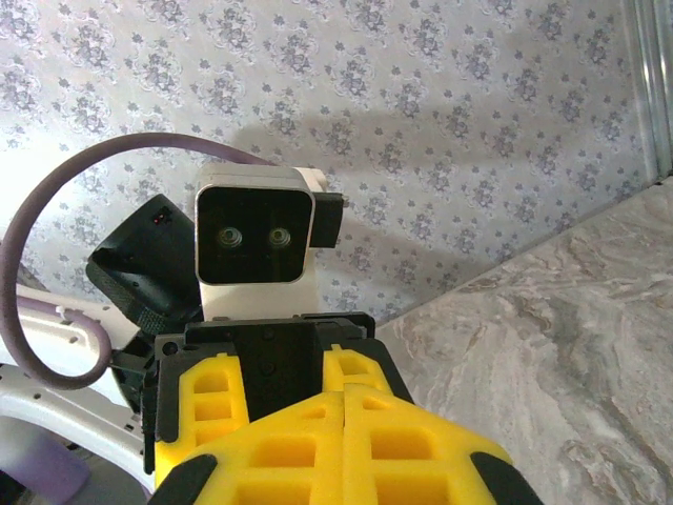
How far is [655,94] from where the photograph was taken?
64.0 cm

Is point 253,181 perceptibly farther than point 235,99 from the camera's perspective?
No

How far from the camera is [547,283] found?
0.58 meters

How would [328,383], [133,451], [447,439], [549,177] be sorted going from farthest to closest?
[549,177], [133,451], [328,383], [447,439]

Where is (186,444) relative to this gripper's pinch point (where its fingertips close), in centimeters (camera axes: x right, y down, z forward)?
(-4.1, 1.6, 1.6)

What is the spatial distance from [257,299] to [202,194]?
2.15 inches

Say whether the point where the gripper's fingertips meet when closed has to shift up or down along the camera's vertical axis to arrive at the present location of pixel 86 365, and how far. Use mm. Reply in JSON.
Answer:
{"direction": "down", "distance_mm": 45}

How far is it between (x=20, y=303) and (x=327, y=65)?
46.0 centimetres

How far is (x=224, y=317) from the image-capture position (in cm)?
17.9

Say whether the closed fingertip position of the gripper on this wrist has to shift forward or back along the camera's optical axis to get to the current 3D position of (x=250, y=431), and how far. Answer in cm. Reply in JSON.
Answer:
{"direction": "back", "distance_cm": 2.2}

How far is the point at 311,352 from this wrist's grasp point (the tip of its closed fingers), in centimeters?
8.0

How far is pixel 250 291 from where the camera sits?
17.6 cm

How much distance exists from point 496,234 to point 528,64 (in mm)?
272

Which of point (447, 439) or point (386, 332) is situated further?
point (386, 332)

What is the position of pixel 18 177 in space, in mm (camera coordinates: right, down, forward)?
(-456, -108, 580)

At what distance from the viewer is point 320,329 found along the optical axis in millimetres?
166

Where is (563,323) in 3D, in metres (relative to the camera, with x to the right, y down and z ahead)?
(0.283, 0.089, 0.513)

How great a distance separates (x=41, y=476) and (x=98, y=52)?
0.53m

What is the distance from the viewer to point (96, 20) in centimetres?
51.8

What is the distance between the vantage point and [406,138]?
2.068 feet

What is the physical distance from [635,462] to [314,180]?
0.40 m

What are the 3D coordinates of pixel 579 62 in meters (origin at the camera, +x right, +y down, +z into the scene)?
(0.369, -0.290, 0.619)

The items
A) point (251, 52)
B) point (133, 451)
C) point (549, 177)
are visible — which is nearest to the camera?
point (133, 451)

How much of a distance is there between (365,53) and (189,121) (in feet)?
0.87

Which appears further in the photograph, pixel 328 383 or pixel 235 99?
pixel 235 99

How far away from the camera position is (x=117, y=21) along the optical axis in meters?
0.52

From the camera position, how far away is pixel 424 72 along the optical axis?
1.953 ft
